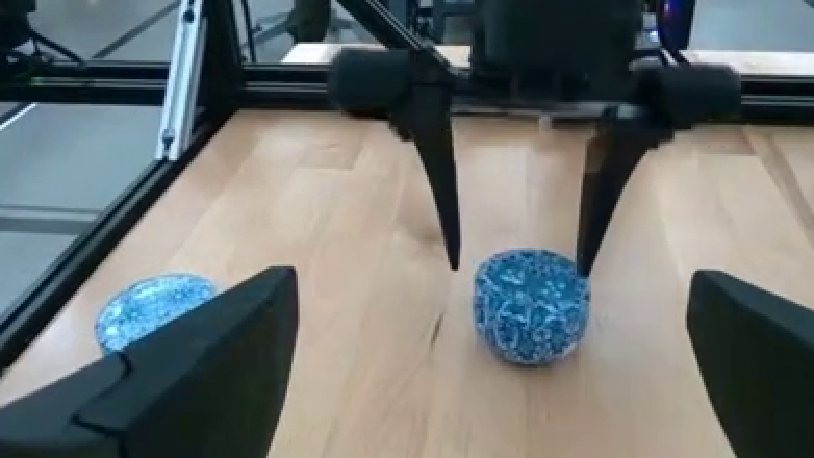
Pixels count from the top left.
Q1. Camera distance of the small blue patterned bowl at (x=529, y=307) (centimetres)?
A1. roughly 34.2 centimetres

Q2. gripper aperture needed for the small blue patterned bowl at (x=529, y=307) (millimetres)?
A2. roughly 59 millimetres

